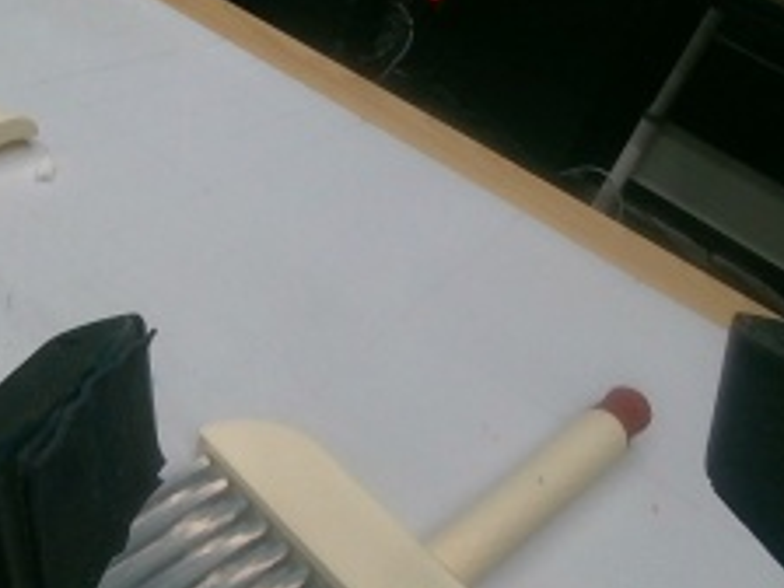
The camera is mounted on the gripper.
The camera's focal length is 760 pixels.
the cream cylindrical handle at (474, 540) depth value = 245 mm
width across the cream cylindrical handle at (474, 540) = 21 mm
